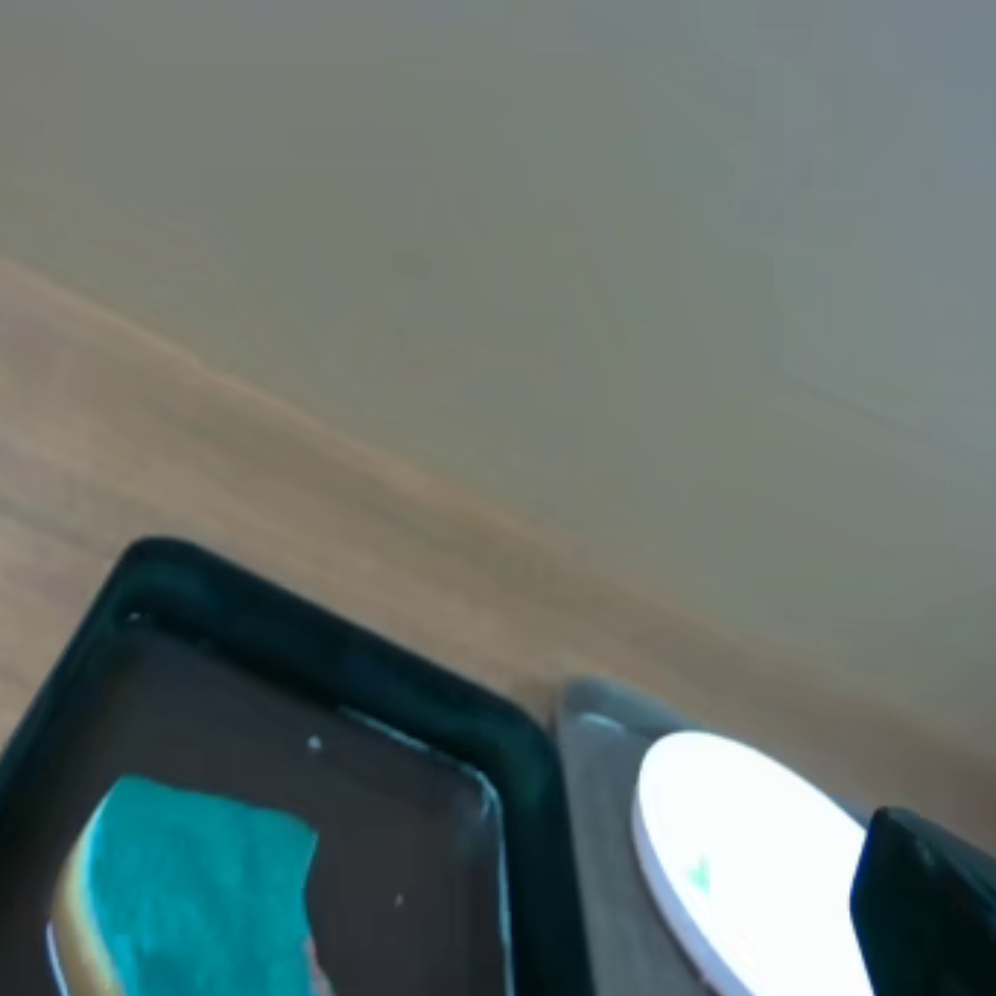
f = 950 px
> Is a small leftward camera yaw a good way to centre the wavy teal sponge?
Yes
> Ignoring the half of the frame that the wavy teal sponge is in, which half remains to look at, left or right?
Right
